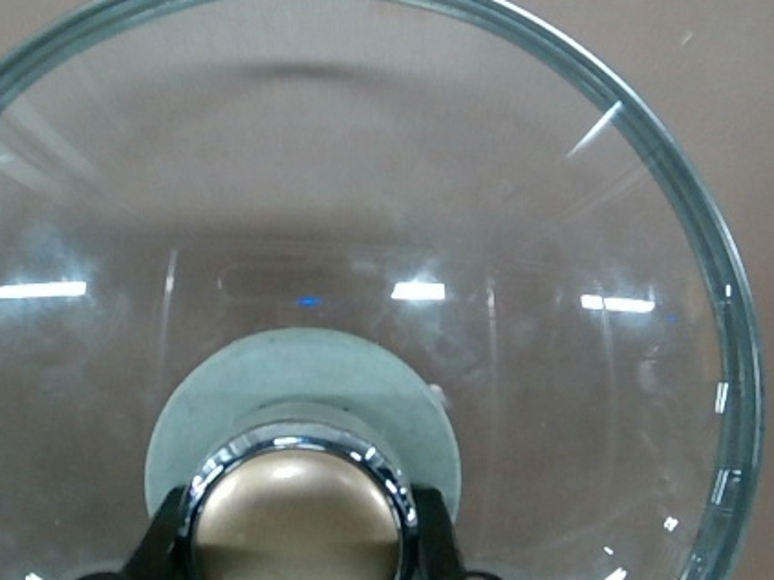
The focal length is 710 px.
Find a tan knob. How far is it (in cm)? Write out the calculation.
Pixel: (295, 535)
Edges: (193, 546), (399, 546)
Size in pixels = 399 − 193 = 206 px
True size ≈ 3.9 cm
Distance = focal length × true size / size in pixels = 710 × 3.9 / 206 = 13.4 cm
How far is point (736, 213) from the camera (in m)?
0.286
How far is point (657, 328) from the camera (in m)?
0.270
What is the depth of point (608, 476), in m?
0.273
